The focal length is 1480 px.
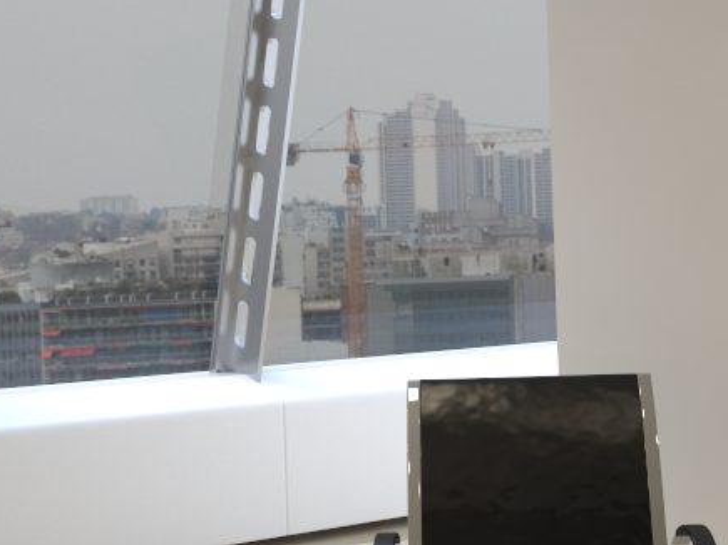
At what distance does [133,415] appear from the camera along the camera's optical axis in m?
6.07

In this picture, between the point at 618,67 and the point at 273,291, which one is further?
the point at 273,291

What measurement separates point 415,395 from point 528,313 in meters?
4.05

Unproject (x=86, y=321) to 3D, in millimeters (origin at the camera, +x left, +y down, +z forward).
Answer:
(1184, 209, 6415)

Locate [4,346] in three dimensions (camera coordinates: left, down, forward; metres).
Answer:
(1.49, 0.31, 6.25)

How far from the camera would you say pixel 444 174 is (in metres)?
7.22

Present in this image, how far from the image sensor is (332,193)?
22.6ft

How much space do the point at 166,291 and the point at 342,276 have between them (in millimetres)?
908

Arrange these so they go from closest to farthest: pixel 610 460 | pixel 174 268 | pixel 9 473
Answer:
pixel 610 460, pixel 9 473, pixel 174 268

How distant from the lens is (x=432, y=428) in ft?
12.2

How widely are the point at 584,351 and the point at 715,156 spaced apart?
69 centimetres

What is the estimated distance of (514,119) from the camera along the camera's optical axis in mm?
7352

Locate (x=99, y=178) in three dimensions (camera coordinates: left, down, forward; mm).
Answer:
(1103, -397, 6254)

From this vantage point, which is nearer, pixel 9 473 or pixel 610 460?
pixel 610 460

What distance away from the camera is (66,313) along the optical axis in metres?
6.35

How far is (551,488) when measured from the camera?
3636 millimetres

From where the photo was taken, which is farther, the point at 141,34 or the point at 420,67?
the point at 420,67

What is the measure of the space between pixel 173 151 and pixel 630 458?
3.27 metres

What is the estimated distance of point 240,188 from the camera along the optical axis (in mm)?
6596

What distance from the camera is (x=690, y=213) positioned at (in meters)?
3.97

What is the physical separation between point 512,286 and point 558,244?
11.1 ft

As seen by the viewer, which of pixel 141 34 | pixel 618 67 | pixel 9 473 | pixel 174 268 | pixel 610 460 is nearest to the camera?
pixel 610 460

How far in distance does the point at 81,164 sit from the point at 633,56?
2860 millimetres
